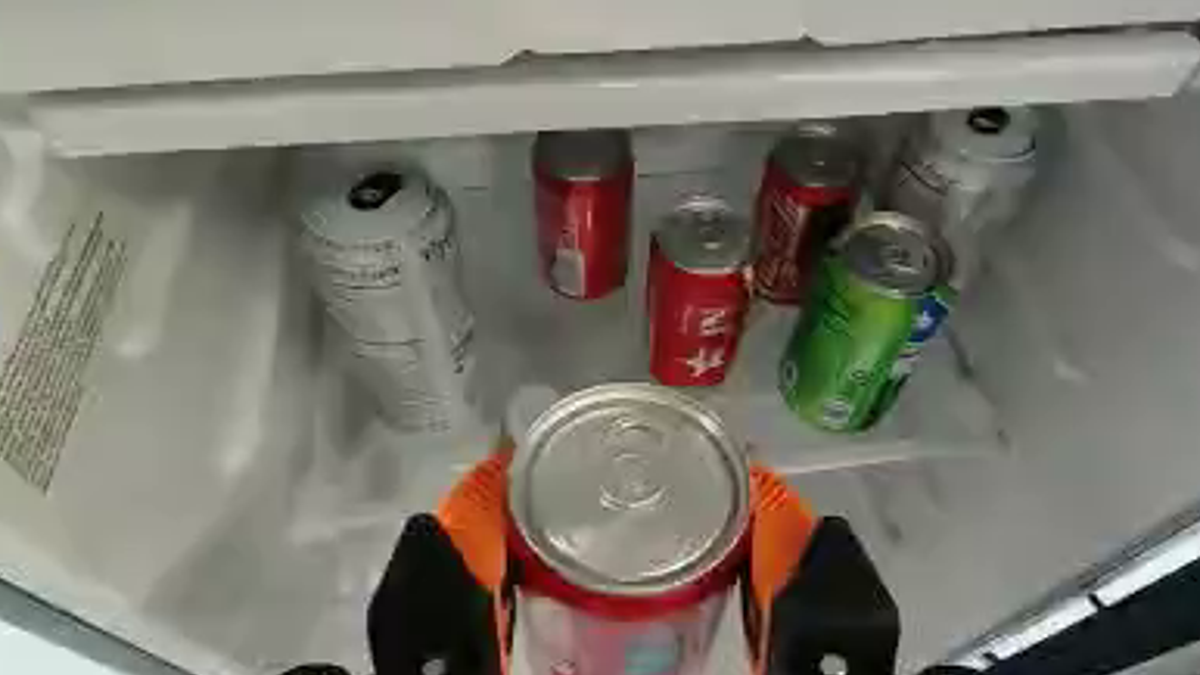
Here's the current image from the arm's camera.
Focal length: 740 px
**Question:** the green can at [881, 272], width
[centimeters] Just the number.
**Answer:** 5

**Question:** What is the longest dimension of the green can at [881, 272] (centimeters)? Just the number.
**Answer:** 12

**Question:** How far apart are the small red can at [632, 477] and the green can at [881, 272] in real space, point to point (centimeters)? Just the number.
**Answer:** 24

